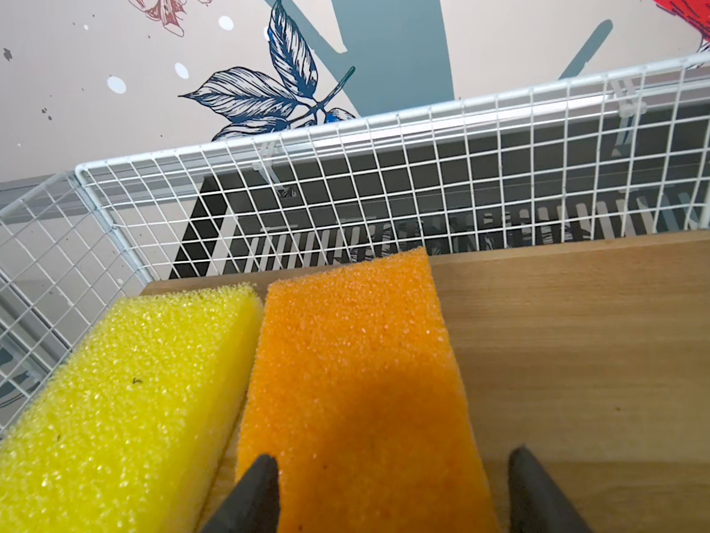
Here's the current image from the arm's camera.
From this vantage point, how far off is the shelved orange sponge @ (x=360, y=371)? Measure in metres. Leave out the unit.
0.128

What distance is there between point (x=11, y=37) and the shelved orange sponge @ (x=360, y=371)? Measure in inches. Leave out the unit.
18.3

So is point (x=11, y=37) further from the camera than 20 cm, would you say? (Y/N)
Y

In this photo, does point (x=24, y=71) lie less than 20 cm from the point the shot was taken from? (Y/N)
N

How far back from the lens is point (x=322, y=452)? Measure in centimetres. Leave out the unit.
11.2

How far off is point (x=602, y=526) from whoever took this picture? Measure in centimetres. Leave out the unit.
10.2

